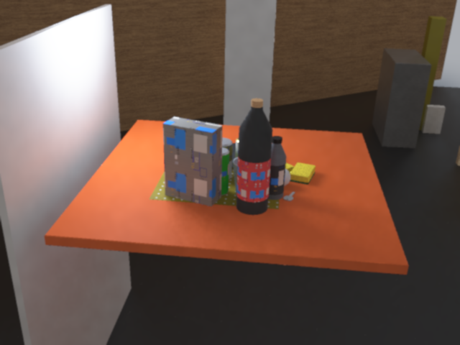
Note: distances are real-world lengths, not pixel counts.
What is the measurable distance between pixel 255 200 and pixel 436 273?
1.642m

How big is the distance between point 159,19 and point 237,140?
2885mm

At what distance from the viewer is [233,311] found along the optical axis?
2320 mm

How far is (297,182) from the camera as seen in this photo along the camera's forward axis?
62.47 inches

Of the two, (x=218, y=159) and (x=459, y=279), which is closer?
(x=218, y=159)

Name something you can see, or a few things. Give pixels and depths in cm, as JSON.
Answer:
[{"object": "sponge", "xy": [302, 173], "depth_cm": 158.5}, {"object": "box", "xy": [192, 160], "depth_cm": 140.2}]

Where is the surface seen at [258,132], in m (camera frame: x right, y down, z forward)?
(0.072, -0.101, 1.301)

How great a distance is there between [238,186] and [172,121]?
0.826 ft

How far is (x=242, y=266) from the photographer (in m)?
2.634

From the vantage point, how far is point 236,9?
406.3cm

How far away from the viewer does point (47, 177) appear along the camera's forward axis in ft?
4.790

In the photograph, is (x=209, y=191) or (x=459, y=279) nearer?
(x=209, y=191)

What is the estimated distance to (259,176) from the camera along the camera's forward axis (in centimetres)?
135.3

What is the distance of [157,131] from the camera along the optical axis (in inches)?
76.87

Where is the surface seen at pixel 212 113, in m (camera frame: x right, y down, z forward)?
(-0.161, -0.537, 4.718)

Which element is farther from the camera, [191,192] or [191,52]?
[191,52]

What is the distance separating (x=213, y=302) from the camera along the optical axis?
2370 millimetres

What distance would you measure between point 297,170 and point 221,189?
0.904ft
